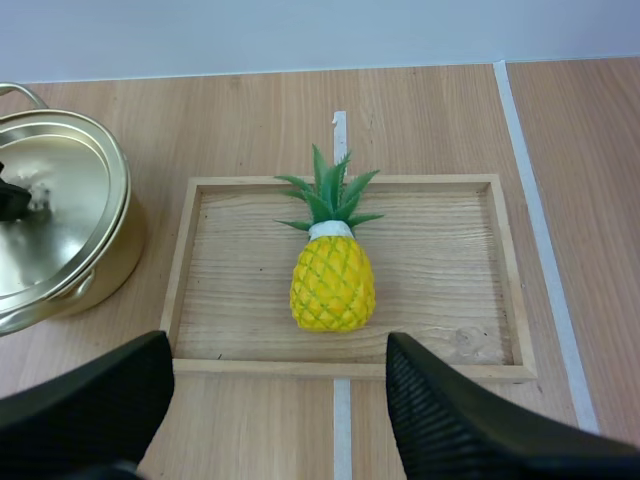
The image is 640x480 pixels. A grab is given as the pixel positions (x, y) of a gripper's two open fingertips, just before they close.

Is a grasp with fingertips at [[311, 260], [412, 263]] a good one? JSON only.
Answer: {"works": false, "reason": "finger_hits_object"}

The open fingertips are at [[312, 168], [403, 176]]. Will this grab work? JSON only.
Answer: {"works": false, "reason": "off_balance"}

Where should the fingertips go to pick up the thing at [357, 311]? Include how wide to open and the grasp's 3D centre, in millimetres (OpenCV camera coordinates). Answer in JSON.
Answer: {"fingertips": [[291, 241], [394, 279]], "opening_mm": 80, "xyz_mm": [14, 11, 280]}

